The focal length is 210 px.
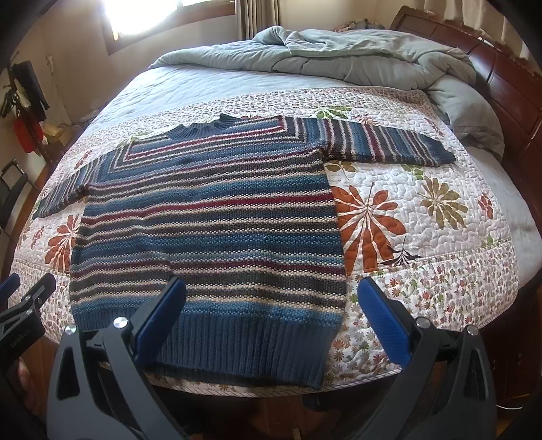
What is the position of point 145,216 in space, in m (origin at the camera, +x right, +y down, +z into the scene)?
(-0.224, -0.010, 0.316)

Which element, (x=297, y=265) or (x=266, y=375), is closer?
(x=266, y=375)

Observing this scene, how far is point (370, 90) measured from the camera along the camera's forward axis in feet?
1.902

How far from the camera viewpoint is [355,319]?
230mm

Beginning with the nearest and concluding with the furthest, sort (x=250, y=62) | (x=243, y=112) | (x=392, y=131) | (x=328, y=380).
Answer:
(x=328, y=380), (x=392, y=131), (x=243, y=112), (x=250, y=62)

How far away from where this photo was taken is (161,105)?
663 mm

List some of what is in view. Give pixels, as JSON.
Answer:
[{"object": "wooden headboard", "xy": [508, 85]}]

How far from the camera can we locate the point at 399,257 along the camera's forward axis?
0.882 ft

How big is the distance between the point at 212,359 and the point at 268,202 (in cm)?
23.7

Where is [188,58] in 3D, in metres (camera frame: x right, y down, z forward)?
(-0.508, -0.998, 0.887)

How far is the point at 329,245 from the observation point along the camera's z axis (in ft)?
0.909

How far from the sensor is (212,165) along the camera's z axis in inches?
14.80

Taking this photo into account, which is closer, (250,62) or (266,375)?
(266,375)

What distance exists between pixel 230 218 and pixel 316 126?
30.5cm

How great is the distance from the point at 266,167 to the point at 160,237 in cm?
21.6

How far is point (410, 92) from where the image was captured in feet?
1.694

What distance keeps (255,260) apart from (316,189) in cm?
15.0

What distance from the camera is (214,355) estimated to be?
20.4 cm
